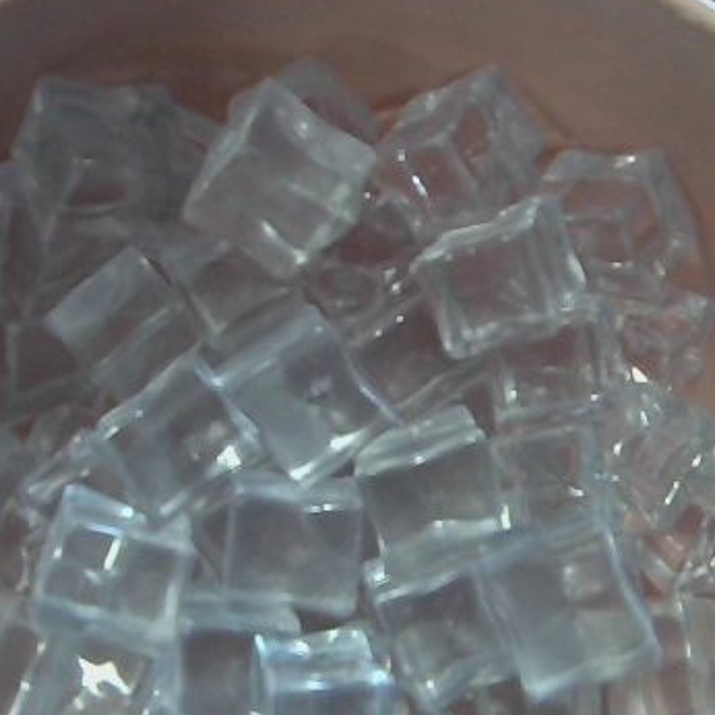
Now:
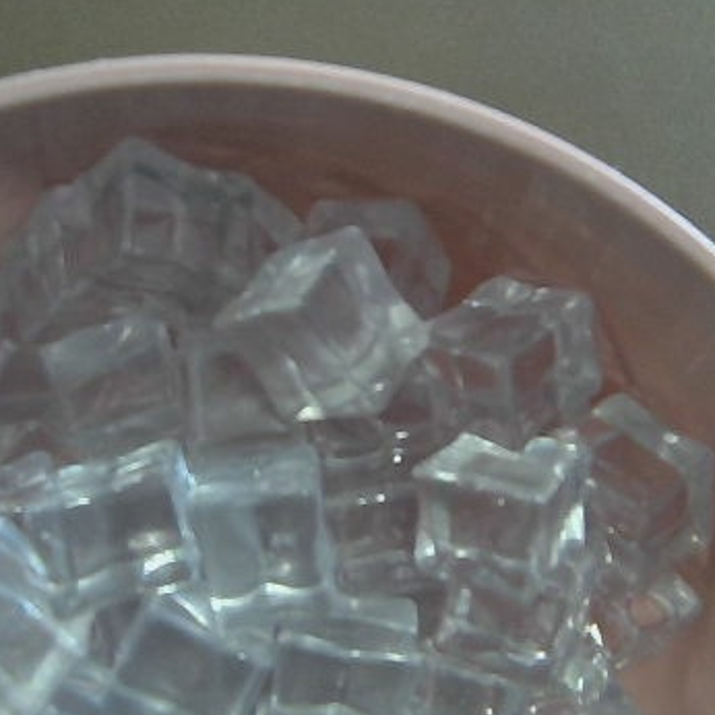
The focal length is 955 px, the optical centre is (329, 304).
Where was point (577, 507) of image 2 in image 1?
[567, 248]
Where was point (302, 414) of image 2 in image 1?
[296, 264]
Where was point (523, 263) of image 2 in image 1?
[427, 67]
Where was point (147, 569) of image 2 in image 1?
[216, 470]
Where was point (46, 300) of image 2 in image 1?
[29, 274]
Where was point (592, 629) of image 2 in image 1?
[633, 373]
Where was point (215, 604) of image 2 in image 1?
[293, 475]
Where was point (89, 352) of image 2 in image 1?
[87, 304]
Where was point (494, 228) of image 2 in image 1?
[389, 43]
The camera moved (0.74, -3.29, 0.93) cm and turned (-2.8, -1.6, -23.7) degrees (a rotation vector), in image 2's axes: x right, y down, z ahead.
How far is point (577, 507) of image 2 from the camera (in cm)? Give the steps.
Match in image 1: (567, 248)
Lens distortion: small
Corrected for the turn = (567, 248) rotated by (2.8, 1.6, 23.7) degrees = (607, 309)
Shift in y = 309 − 507 = -198 px
Pixels from centre = 309 − 304 = 5 px
Depth = (focal length × move down − pixels from centre × move ahead) ÷ shift = (955 × (-3.29) − 5 × 0.93) ÷ (-198) = (-3141.95 − 4.65) ÷ (-198) = -3146.6 ÷ (-198) = 15.9 cm
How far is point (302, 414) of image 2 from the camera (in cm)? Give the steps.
Match in image 1: (296, 264)
Lens distortion: small
Corrected for the turn = (296, 264) rotated by (2.8, 1.6, 23.7) degrees = (350, 214)
Shift in y = 214 − 414 = -200 px
Pixels from centre = 214 − 304 = -90 px
Depth = (focal length × move down − pixels from centre × move ahead) ÷ shift = (955 × (-3.29) − (-90) × 0.93) ÷ (-200) = (-3141.95 − (-83.7)) ÷ (-200) = -3058.25 ÷ (-200) = 15.3 cm
